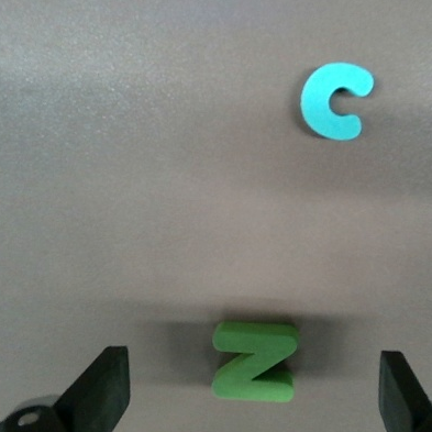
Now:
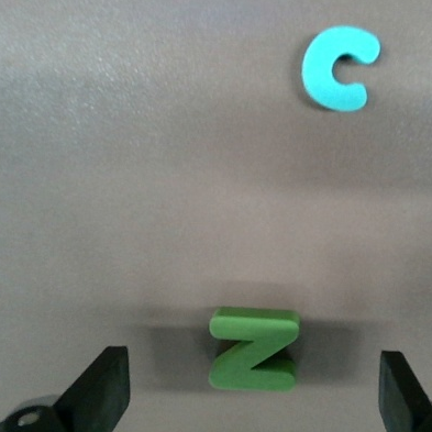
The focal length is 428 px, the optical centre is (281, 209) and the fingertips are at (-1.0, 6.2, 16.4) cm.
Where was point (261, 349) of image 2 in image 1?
[262, 361]
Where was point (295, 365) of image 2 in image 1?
[293, 375]
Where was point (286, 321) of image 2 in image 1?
[285, 336]
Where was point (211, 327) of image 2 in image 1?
[214, 340]
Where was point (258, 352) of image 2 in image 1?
[259, 364]
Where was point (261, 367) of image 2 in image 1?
[261, 378]
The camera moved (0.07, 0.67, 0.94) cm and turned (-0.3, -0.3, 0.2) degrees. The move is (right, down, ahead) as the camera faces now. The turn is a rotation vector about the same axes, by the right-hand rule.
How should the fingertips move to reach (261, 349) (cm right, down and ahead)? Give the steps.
In image 1: (262, 361)
Lens distortion: small
With the camera's turn undone = (262, 361) rotated by (0.3, 0.3, -0.2) degrees = (265, 359)
Parallax in y = 359 - 349 = 10 px
Pixels from centre = 359 - 209 = 150 px
Depth = (focal length · move down - pixels from centre · move ahead) / parallax = (428 · 0.67 - 150 · 0.94) / 10 = (286.76 - 141) / 10 = 145.76 / 10 = 14.6 cm
Right of the camera = (x - centre x) · depth / focal length = (261 - 281) · 14.6 / 428 = -0.7 cm
Down from the camera = (y - centre y) · depth / focal length = (349 - 209) · 14.6 / 428 = 4.8 cm
From the fingertips = (right, down, depth) - fingertips = (-0.7, 4.8, 14.6) - (-1.0, 6.2, 16.4) = (0.3, -1.4, -1.8) cm
Between the fingers? maybe
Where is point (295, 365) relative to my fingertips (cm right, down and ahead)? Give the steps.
In image 1: (293, 375)
Lens distortion: small
With the camera's turn undone = (293, 375) rotated by (0.3, 0.3, -0.2) degrees = (296, 372)
Parallax in y = 372 - 365 = 7 px, too small to triangulate
Estimated depth ≈ 16.2 cm
Right of the camera = (x - centre x) · depth / focal length = (295 - 281) · 16.2 / 428 = 0.5 cm
Down from the camera = (y - centre y) · depth / focal length = (365 - 209) · 16.2 / 428 = 5.9 cm
From the fingertips = (right, down, depth) - fingertips = (0.5, 5.9, 16.2) - (-1.0, 6.2, 16.4) = (1.5, -0.3, -0.2) cm
Between the fingers? yes
